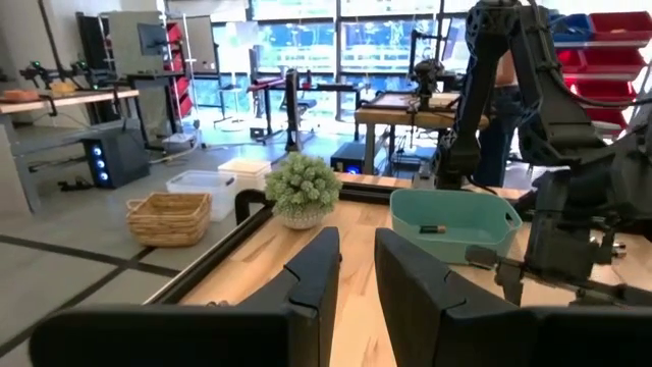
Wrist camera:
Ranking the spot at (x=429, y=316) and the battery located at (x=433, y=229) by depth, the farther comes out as the battery located at (x=433, y=229).
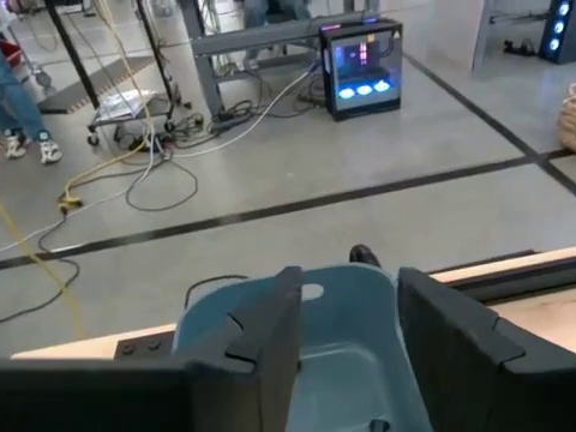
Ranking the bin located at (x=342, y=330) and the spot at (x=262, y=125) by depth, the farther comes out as the spot at (x=262, y=125).
